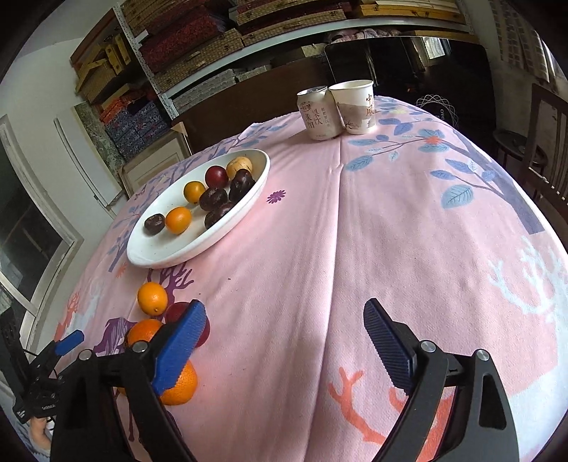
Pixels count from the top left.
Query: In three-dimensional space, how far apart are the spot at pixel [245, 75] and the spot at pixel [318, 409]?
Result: About 1.285 m, straight-line.
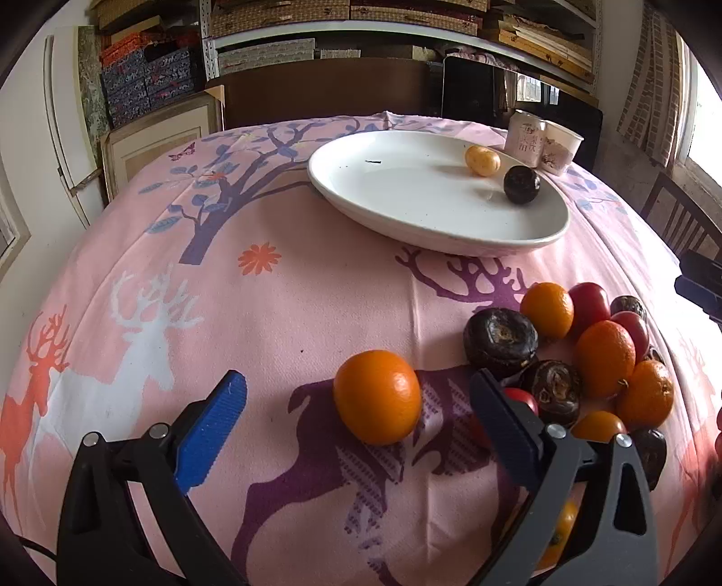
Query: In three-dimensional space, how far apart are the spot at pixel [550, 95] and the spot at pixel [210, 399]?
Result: About 2.545 m, straight-line.
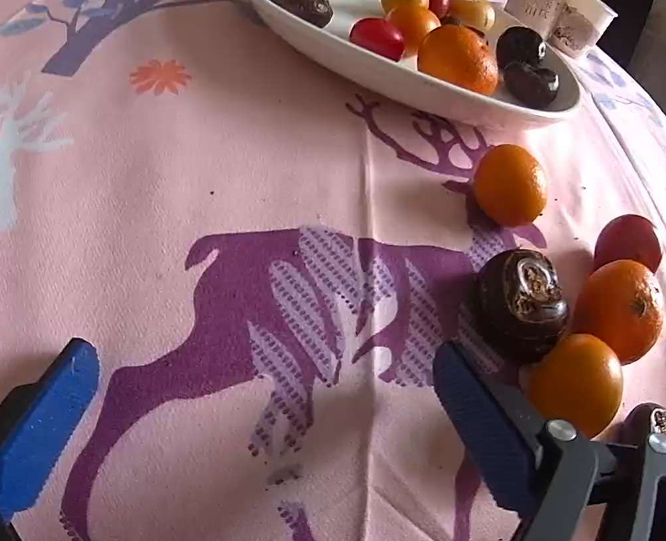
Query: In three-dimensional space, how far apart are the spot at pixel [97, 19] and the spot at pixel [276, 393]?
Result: About 0.257 m, straight-line.
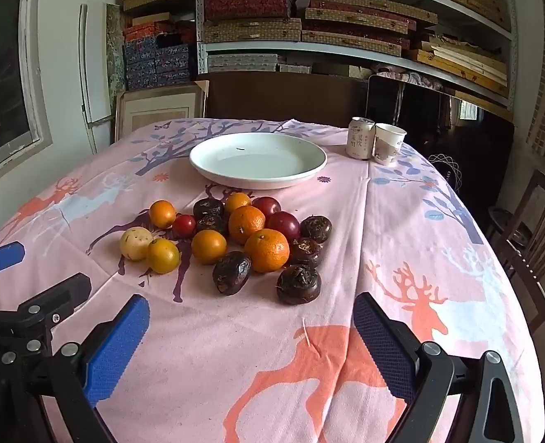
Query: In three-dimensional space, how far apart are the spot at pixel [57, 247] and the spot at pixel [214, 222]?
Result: About 0.241 m, straight-line.
